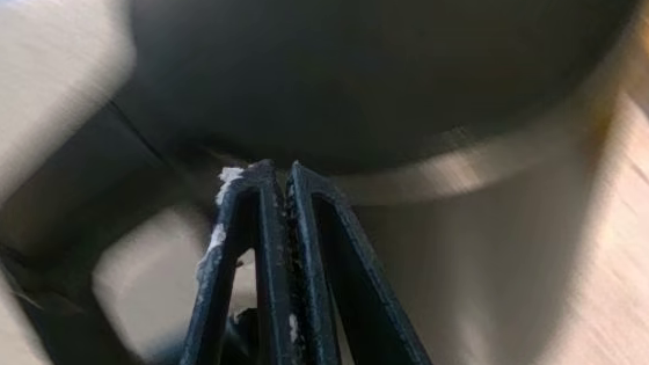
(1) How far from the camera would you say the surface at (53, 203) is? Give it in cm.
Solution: Roughly 15.2 centimetres from the viewpoint.
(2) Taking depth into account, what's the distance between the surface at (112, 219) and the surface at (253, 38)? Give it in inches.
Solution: Around 1.9 inches, point to point.
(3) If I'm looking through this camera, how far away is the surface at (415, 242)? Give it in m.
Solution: The depth is 0.162 metres.
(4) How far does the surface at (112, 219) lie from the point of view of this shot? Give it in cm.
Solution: The camera is 15.5 centimetres from the surface at (112, 219).
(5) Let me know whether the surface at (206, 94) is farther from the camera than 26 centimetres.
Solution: no
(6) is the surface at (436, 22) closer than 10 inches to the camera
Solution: yes
